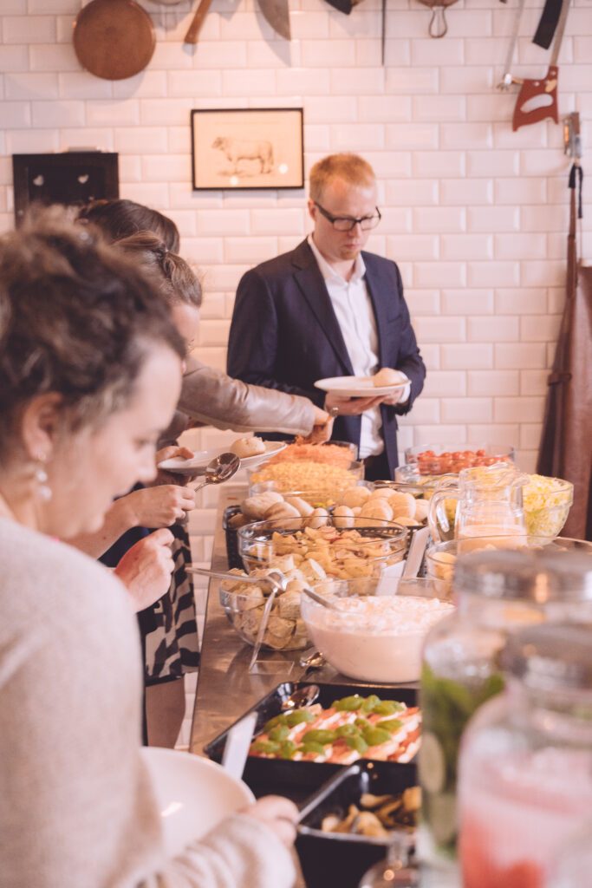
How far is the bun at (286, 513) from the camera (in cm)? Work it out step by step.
Edges: (266, 518), (301, 515)
True size ≈ 8.4 cm
Size in the image = √((301 − 266)² + (518 − 515)²) = 35 px
Focal length ≈ 1000 px
Distance = focal length × true size ÷ size in the image = 1000 × 8.4 ÷ 35 = 240.0 cm
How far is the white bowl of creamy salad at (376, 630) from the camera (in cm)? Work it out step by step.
Edges: (300, 598), (452, 611)
True size ≈ 25.3 cm
Size in the image = √((452 − 300)² + (611 − 598)²) = 153 px
Distance = focal length × true size ÷ size in the image = 1000 × 25.3 ÷ 153 = 165.4 cm
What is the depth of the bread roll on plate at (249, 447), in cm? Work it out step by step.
Edges: (229, 451), (264, 444)
True size ≈ 10.2 cm
Size in the image = √((264 − 229)² + (451 − 444)²) = 36 px
Distance = focal length × true size ÷ size in the image = 1000 × 10.2 ÷ 36 = 283.3 cm
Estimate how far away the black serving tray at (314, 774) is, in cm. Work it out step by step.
Edges: (207, 756), (415, 760)
True size ≈ 26.5 cm
Size in the image = √((415 − 207)² + (760 − 756)²) = 208 px
Distance = focal length × true size ÷ size in the image = 1000 × 26.5 ÷ 208 = 127.4 cm
